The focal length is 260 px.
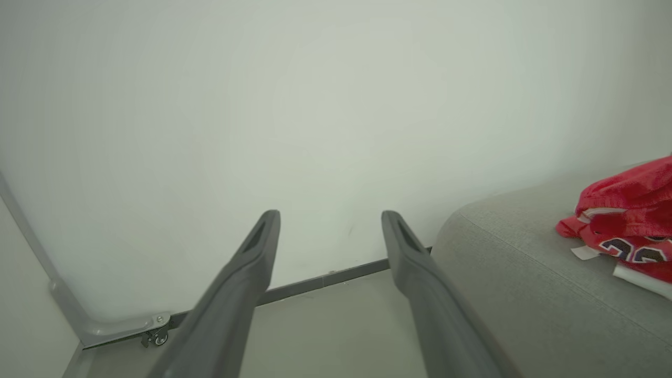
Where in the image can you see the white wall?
(314,104)

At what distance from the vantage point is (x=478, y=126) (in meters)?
0.843

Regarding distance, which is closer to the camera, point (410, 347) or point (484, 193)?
point (410, 347)

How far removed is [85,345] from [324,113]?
35.67 inches

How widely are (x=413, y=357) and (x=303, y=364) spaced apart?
0.952ft

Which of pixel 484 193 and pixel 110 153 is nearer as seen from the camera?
pixel 110 153

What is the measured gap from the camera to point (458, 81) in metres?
0.753

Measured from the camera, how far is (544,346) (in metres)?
0.417

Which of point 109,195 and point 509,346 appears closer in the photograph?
point 509,346

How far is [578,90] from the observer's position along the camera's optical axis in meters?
0.910

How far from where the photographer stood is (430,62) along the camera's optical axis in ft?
2.314

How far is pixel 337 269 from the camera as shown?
0.904 meters

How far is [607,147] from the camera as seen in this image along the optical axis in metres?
1.110

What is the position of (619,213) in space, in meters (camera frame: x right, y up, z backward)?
(0.441, -0.024, -0.375)

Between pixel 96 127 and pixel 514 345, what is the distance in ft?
3.225

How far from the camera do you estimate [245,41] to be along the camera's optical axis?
56.1cm

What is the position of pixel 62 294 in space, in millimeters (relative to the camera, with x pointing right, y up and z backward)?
(-706, -247, -609)

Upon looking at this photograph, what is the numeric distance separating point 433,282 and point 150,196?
0.750m
